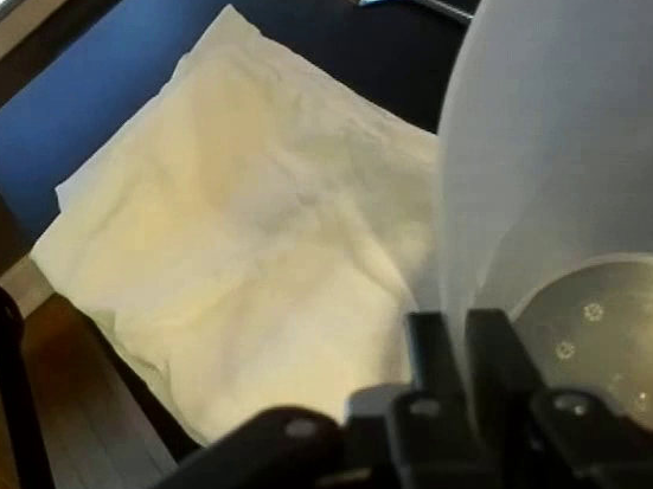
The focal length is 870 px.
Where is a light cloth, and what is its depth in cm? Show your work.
Location: (235, 245)
Opposite edges: (142, 378), (390, 114)
Size in pixels = sqrt((390 - 142)**2 + (378 - 114)**2) = 362 px
Real size ~ 24.4 cm
Depth = focal length * real size / size in pixels = 870 * 24.4 / 362 = 58.6 cm
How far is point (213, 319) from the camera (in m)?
0.570
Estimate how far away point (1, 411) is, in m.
0.684
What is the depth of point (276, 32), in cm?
69.7
